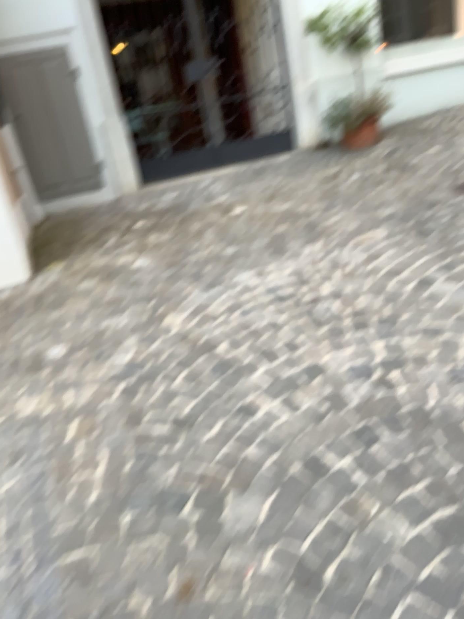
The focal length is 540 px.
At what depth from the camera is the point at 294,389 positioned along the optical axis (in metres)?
2.17

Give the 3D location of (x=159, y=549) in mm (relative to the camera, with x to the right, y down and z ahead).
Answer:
(-213, 707, 1589)

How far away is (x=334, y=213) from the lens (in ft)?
12.8

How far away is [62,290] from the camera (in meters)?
3.39

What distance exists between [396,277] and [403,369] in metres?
0.82

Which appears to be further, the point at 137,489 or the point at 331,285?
the point at 331,285

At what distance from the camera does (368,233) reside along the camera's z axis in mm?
3446

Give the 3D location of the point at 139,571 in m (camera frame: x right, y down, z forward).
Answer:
(-0.26, 0.74, 1.53)

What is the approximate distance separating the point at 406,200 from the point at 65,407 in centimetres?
279

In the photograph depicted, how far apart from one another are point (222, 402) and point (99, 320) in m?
1.07

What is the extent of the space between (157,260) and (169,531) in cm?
222

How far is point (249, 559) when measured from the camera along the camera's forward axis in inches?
59.9

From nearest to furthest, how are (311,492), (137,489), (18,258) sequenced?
(311,492) < (137,489) < (18,258)

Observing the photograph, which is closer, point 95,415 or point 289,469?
point 289,469

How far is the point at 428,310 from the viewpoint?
8.13ft

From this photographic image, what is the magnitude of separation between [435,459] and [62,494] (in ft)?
4.05

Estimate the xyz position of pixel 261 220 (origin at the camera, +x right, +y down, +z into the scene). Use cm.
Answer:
(22, -67, 404)

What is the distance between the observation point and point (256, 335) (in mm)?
2563

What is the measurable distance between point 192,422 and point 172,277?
1378mm

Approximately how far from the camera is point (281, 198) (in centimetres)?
447

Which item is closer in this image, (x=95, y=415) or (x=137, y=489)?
(x=137, y=489)

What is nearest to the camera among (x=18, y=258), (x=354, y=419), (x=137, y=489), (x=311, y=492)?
(x=311, y=492)

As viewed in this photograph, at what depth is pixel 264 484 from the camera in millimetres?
1760
